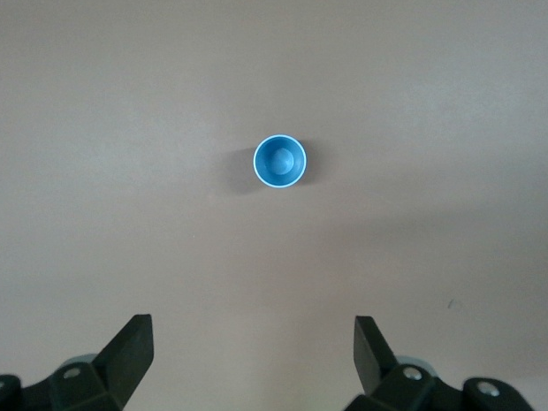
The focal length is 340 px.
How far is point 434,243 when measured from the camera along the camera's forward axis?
2.048ft

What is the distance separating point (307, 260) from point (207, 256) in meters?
0.183

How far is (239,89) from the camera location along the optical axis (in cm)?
59.4

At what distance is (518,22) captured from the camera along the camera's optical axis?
0.579 metres

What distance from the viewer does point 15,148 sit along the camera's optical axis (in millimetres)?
607

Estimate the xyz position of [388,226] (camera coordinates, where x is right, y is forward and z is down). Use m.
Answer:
(0.208, 0.621, 0.039)

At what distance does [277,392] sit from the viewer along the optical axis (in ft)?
2.168

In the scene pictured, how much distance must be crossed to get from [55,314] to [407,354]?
67.6 cm

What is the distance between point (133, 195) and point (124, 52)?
247mm

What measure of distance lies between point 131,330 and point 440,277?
2.042ft

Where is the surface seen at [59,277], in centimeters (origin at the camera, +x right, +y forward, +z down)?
(-40.0, 63.4, 13.4)

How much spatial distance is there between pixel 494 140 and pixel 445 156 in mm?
92

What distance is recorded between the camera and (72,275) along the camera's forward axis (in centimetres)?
63.4

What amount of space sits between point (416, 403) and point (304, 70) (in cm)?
57.4

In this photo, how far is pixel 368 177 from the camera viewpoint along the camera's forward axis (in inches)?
24.05

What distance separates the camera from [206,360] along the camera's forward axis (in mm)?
653

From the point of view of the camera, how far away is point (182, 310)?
641 millimetres

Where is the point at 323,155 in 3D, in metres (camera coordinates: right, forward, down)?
(0.088, 0.607, -0.089)

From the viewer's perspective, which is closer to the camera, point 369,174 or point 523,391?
point 369,174

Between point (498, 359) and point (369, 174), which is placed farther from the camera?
point (498, 359)
